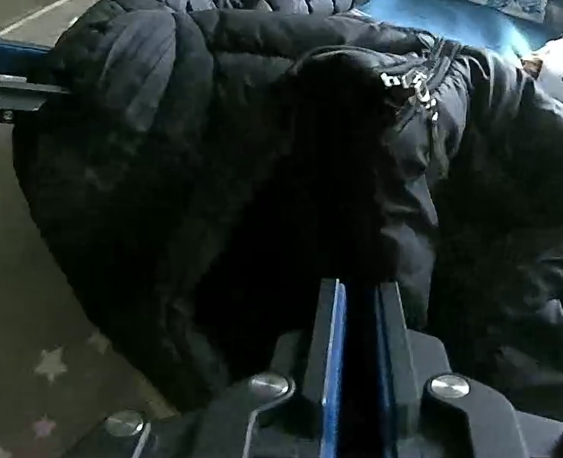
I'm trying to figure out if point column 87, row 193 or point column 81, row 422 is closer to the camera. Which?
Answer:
Point column 87, row 193 sits closer.
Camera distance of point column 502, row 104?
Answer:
Approximately 0.204 metres.
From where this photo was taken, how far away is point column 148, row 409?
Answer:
Maybe 0.277 metres.
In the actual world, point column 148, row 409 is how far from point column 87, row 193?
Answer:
Roughly 0.143 metres in a straight line.
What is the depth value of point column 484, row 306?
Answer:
About 0.197 metres from the camera.
